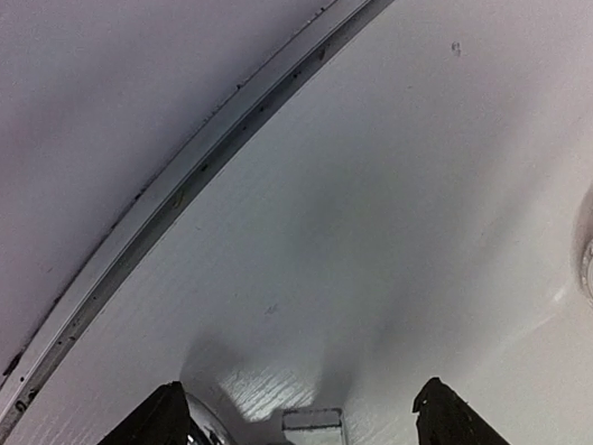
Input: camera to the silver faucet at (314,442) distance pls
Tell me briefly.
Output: The camera is 129 millimetres from the silver faucet at (314,442).
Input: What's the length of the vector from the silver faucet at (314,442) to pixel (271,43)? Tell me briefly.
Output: About 149 millimetres apart.
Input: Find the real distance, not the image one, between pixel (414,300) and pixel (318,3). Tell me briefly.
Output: That's roughly 116 millimetres.
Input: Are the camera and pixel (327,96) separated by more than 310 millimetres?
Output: No
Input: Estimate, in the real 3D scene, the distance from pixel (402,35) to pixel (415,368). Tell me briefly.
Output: Close to 128 millimetres.
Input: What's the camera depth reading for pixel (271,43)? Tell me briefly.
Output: It's 128 millimetres away.
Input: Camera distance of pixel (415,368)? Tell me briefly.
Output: The camera is 132 millimetres from pixel (415,368).
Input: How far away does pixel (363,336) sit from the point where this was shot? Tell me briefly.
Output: About 133 millimetres.
